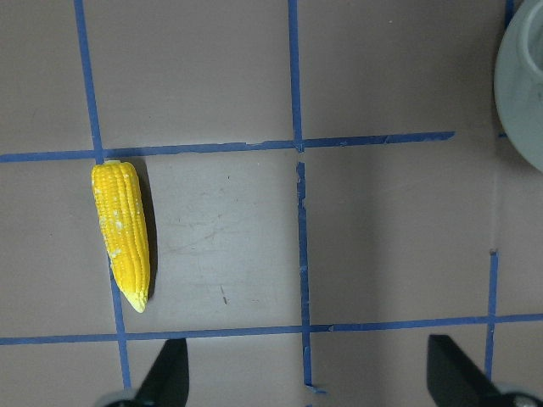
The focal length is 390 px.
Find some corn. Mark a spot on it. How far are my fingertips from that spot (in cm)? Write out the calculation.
Where the fingertips would meet: pixel (304, 346), depth ≈ 16.0 cm
Corn: pixel (115, 186), depth ≈ 43.1 cm
Forward = object depth - fingertip depth = 43.1 - 16.0 = 27.1 cm
Right of the fingertips ≈ -18.5 cm
Down from the fingertips ≈ -7.8 cm
Straight-line distance = sqrt(forward^2 + right^2 + down^2) = sqrt(27.1^2 + (-18.5)^2 + (-7.8)^2) = 33.7 cm
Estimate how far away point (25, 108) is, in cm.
46.1
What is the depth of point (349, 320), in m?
0.511
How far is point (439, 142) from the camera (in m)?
0.468
